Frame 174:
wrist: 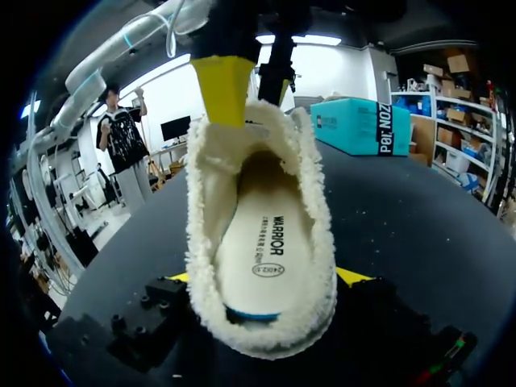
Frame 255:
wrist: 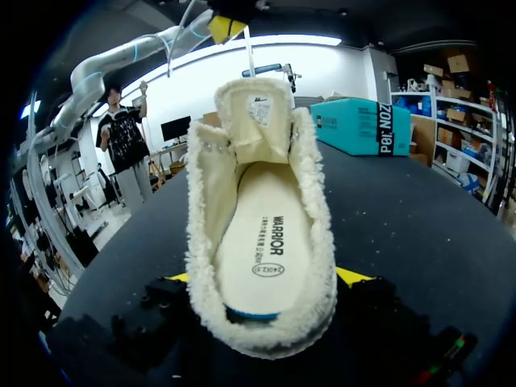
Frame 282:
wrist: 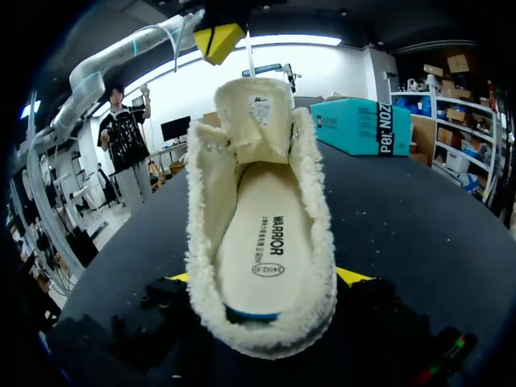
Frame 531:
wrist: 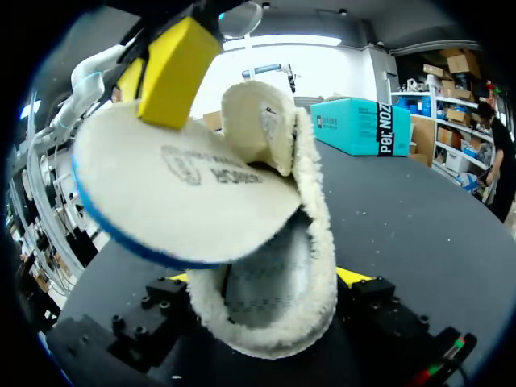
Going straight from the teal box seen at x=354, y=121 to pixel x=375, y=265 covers fourteen inches.
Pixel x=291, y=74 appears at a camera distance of fifty-eight inches.
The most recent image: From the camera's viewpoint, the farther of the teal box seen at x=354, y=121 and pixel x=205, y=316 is the teal box seen at x=354, y=121.
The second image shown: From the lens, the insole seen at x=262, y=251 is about four inches away.
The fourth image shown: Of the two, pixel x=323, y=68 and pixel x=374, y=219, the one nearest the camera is pixel x=374, y=219.
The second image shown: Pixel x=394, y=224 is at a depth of five inches.
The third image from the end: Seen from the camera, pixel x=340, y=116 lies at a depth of fifteen inches.
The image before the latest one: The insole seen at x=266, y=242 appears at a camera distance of four inches.
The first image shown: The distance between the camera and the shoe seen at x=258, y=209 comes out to six inches.
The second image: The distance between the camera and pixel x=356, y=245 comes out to five inches.
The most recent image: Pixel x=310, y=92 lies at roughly one hundred twelve inches from the camera.
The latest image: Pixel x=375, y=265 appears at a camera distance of four inches.
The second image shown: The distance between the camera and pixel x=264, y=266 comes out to four inches.
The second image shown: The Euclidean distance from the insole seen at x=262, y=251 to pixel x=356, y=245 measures three inches.
